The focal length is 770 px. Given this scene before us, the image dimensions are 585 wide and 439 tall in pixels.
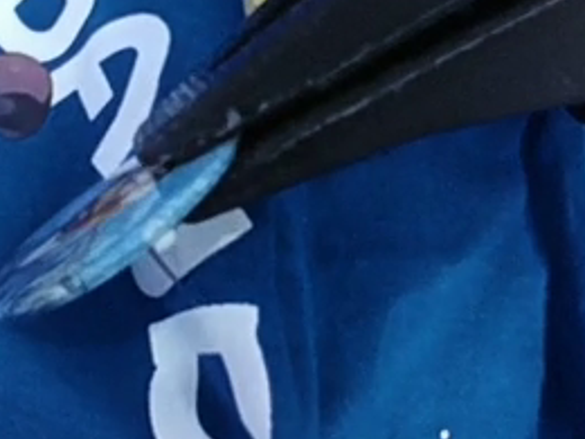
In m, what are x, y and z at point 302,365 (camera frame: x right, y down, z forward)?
(0.002, 0.027, 0.142)

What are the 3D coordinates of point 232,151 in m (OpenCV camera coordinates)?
(-0.007, -0.008, 0.094)

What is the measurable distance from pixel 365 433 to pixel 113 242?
0.228 ft

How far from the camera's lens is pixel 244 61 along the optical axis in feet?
0.30

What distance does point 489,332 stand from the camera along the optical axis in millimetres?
154

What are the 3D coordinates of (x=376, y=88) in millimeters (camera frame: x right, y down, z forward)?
(10, -15, 90)

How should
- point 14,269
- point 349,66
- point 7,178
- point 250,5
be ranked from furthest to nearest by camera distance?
point 250,5
point 7,178
point 14,269
point 349,66

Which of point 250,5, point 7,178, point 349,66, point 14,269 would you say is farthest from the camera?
point 250,5

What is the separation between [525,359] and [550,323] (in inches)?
0.42

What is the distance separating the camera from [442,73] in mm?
88

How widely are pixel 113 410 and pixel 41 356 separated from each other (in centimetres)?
1.6

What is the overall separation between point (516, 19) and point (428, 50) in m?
0.01

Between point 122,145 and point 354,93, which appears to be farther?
point 122,145

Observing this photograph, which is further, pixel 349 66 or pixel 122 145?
pixel 122 145

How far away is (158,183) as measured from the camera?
0.311ft

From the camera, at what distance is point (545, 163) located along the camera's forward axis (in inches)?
6.68

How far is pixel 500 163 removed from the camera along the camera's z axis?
0.17 meters

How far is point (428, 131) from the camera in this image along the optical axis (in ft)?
0.30

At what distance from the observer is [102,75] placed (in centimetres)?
15.3

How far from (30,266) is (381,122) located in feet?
0.19

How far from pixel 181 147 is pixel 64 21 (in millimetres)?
78

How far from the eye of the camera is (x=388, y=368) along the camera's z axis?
14.5 centimetres

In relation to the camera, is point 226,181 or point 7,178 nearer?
point 226,181
